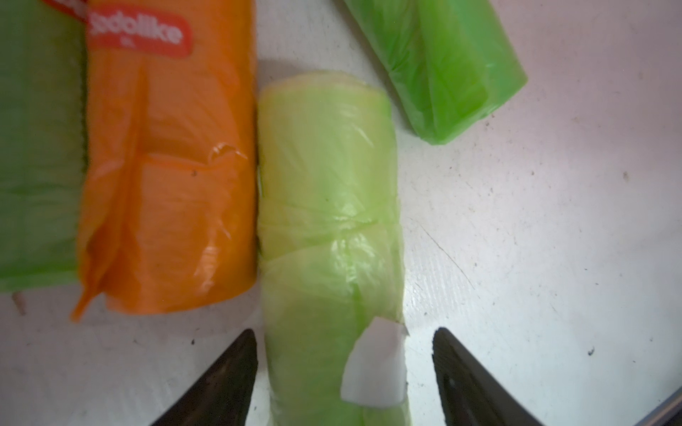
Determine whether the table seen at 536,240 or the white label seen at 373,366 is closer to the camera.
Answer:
The white label
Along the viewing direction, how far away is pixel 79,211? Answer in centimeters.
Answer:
Approx. 6.1 centimeters
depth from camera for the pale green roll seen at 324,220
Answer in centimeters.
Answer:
Approx. 6.8 centimeters
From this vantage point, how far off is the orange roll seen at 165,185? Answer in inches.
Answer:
Approx. 2.4 inches
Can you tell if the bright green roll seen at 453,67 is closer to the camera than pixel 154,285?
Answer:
No
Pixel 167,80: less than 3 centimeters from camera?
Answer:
No
